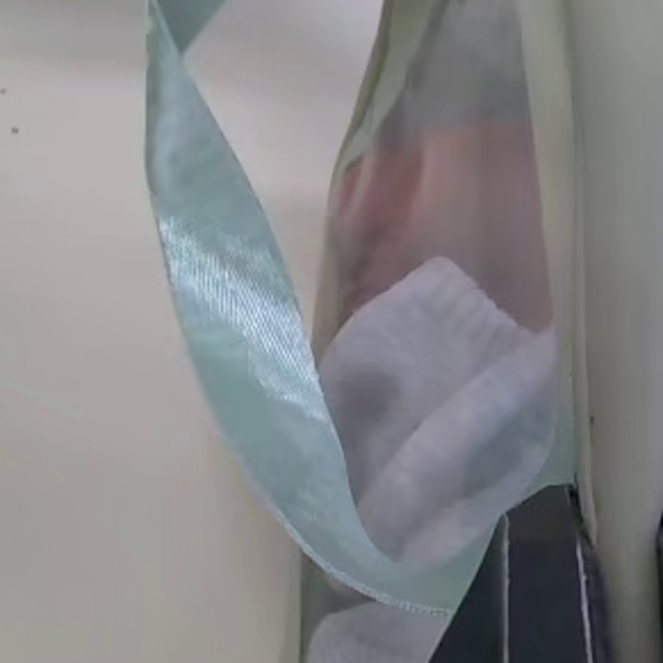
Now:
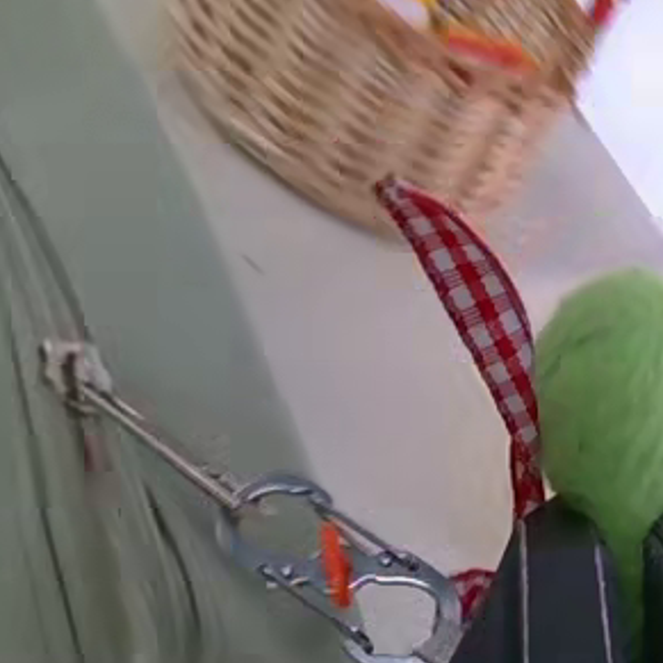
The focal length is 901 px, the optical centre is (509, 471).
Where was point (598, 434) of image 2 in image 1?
moved
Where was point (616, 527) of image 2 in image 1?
moved
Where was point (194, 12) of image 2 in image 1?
out of view
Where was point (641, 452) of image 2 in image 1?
moved
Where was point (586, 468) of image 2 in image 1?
moved
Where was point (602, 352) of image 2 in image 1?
moved
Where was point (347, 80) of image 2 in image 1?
out of view
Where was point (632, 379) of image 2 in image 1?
moved
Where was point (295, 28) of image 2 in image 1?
out of view
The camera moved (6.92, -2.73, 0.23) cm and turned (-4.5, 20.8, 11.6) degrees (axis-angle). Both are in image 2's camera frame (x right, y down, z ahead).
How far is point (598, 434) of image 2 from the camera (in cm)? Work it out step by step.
Same point in image 1: it moved, so can't triangulate
Estimated depth ≈ 8.9 cm
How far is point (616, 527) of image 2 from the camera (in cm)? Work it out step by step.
Same point in image 1: it moved, so can't triangulate
Estimated depth ≈ 8.7 cm
